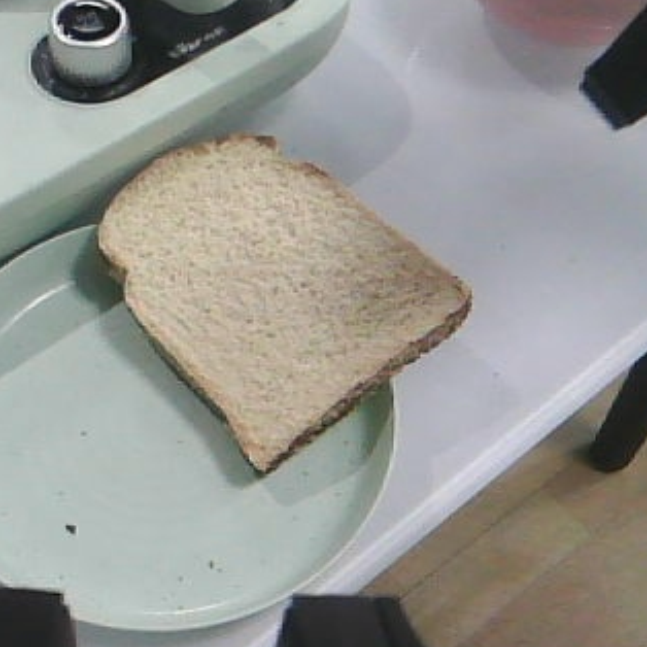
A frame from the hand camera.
Q1. Depth reading at the bread at (285, 299), in cm? Roughly is fine.
A1. 41

Q2. teleop here, will the bread at (285, 299) fit between the pads at 15 centimetres open?
A2. yes

